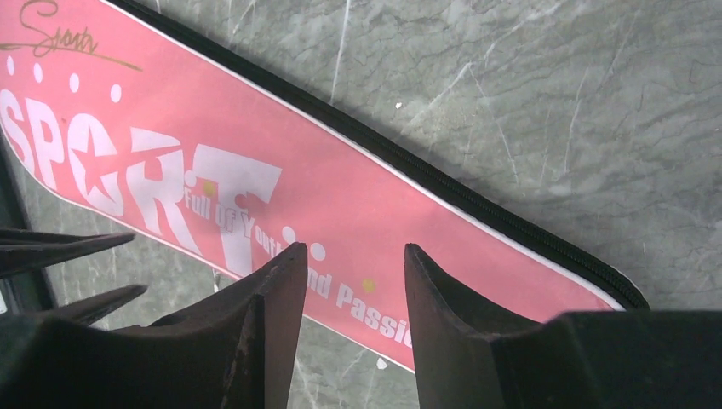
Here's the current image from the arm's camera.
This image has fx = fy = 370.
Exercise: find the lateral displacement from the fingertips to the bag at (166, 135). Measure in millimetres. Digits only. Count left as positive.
158

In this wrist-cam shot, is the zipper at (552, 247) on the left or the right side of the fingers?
right

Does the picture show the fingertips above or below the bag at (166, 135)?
below

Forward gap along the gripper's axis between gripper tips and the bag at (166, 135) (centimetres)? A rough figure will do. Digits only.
15

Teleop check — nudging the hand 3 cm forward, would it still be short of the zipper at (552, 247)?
no

